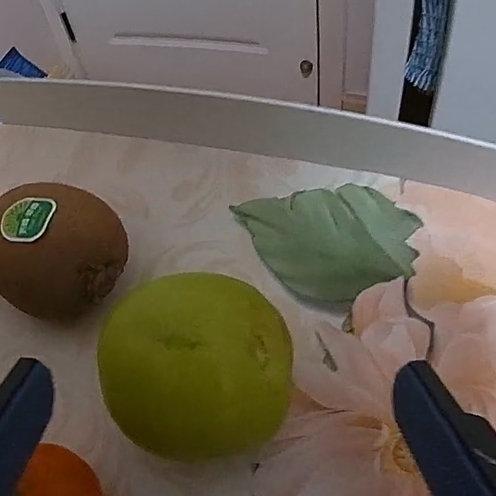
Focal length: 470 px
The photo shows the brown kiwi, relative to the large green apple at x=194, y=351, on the left.
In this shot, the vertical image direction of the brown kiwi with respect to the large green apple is up.
